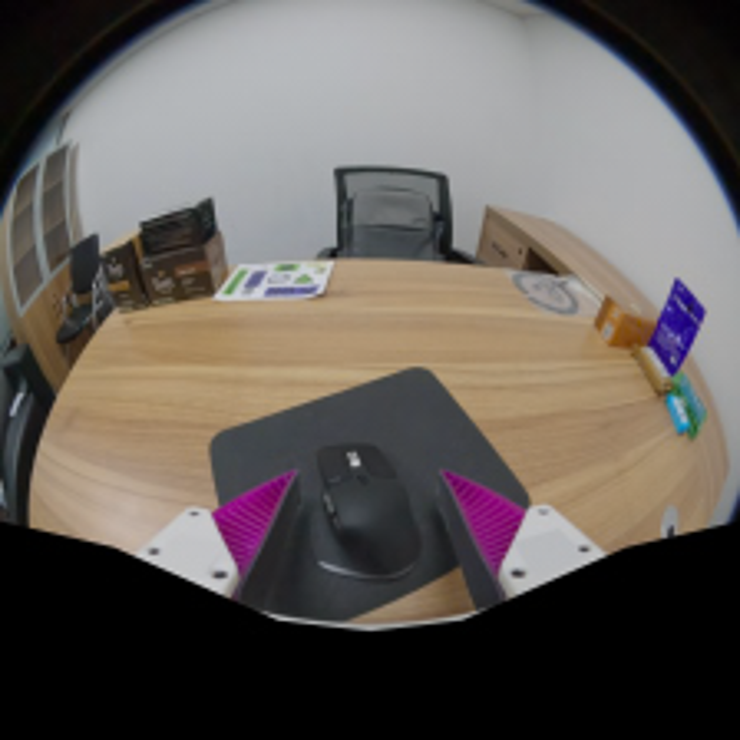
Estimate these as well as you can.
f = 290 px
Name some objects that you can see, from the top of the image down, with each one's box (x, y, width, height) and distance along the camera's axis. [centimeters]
1. black mesh office chair: [317, 165, 162, 99]; 83.0 cm
2. wooden cabinet: [476, 205, 181, 112]; 100.1 cm
3. brown cardboard box: [139, 231, 89, 73]; 40.7 cm
4. white printed paper: [215, 261, 119, 40]; 49.3 cm
5. black mouse pad: [211, 367, 318, 254]; 29.3 cm
6. black computer mouse: [314, 443, 109, 135]; 16.9 cm

